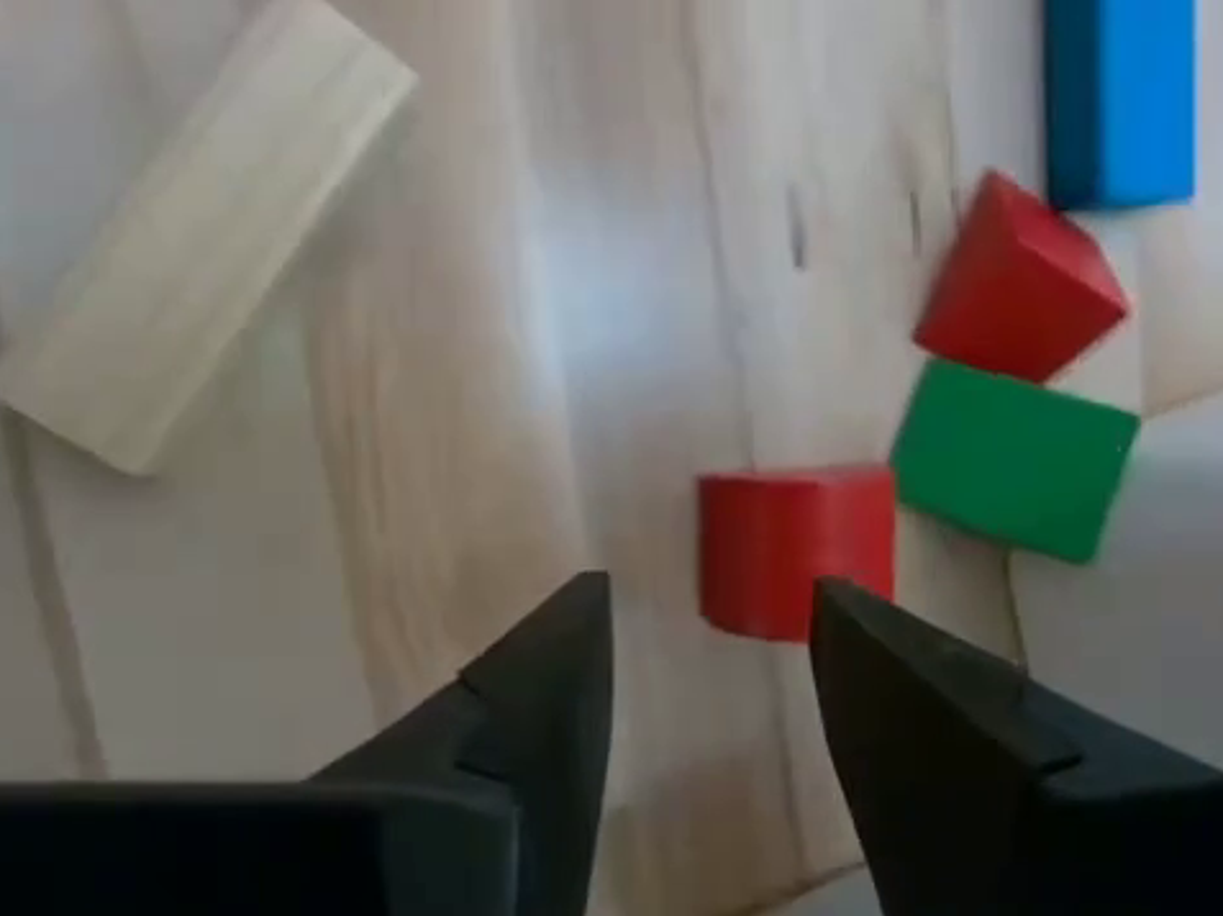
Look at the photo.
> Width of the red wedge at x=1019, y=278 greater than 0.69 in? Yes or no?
yes
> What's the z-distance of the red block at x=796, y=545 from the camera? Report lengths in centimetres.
14.7 cm
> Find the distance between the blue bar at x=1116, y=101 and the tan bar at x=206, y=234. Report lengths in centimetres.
16.6 cm
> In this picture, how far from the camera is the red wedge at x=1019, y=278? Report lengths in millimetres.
157 mm
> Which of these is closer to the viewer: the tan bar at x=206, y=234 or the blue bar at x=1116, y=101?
the tan bar
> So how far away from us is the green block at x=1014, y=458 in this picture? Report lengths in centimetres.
15.9 cm
